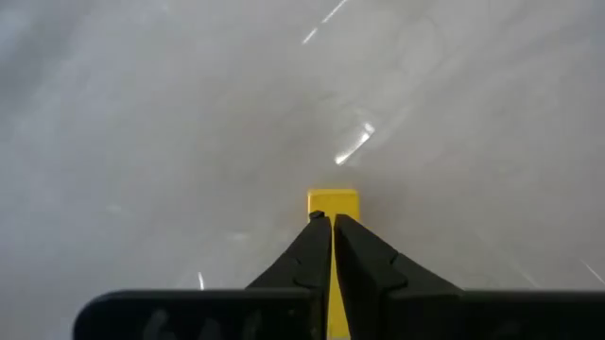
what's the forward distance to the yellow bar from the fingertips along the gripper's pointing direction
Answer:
Around 4.8 centimetres
